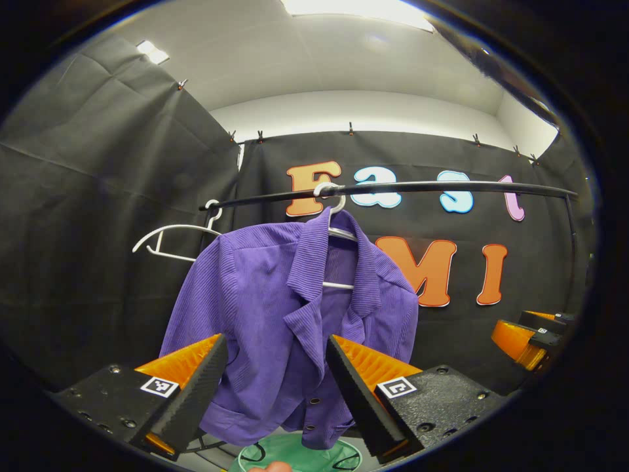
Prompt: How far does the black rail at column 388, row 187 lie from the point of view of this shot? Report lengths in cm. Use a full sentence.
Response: The black rail at column 388, row 187 sits 33.4 centimetres from the camera.

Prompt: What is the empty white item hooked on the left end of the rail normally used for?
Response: It is a hanger, normally used for hanging up clothes.

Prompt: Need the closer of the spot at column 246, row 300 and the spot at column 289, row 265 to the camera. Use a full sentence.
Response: Measured from the camera, the closer of the spot at column 246, row 300 and the spot at column 289, row 265 is the spot at column 246, row 300.

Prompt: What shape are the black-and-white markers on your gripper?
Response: They are square.

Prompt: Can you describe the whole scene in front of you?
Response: A purple jacket hangs from a black rail, with an empty white hanger to its left. Behind it are dark sheets held up by clips and decorated with colourful letters. My two gripper fingers, with orange and black parts, reach in from the bottom, and something green lies below the jacket.

